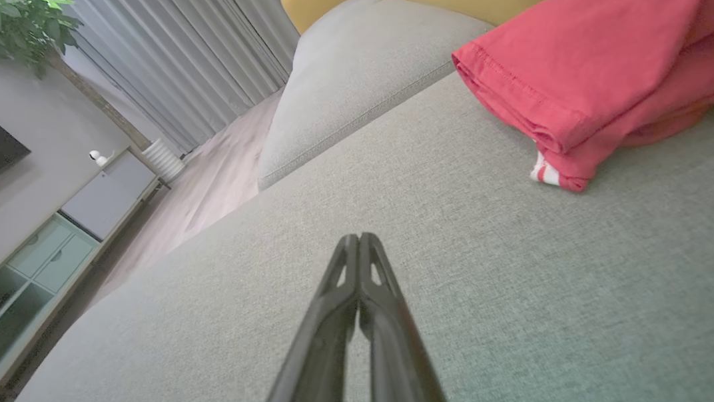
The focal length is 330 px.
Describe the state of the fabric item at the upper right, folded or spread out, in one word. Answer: Folded
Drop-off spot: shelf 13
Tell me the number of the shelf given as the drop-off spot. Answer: Shelf 13
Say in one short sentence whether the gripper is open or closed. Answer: The gripper is closed.
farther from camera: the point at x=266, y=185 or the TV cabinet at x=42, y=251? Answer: That would be the TV cabinet at x=42, y=251.
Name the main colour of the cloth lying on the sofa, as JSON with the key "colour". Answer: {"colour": "red"}
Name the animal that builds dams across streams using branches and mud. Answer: The beaver
